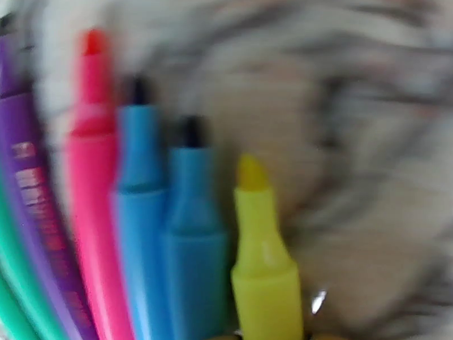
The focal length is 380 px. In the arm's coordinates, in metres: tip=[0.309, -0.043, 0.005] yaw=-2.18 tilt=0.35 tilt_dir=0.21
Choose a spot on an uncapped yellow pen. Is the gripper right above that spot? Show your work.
Uncapped yellow pen: pixel (266, 263)
Where the gripper would land: (286, 320)
Gap right in the picture: about -0.002 m
Gap up in the picture: about 0.024 m
Picture right, in the arm's axes = (cos(yaw), sin(yaw)) = (cos(-2.18), sin(-2.18)) = (-0.572, -0.820)
Picture up, in the arm's axes = (-sin(yaw), cos(yaw)) = (0.820, -0.572)
Move = gap right * picture right + gap up * picture up = -0.002 * (-0.572, -0.820) + 0.024 * (0.820, -0.572) = (0.021, -0.012) m
New position = tip + move = (0.309, -0.043) + (0.021, -0.012) = (0.330, -0.055) m
Length of the move = sqrt(0.021^2 + (-0.012)^2) = 0.024 m
Lined up (within 0.02 m)? 0.024 >= 0.02, so no
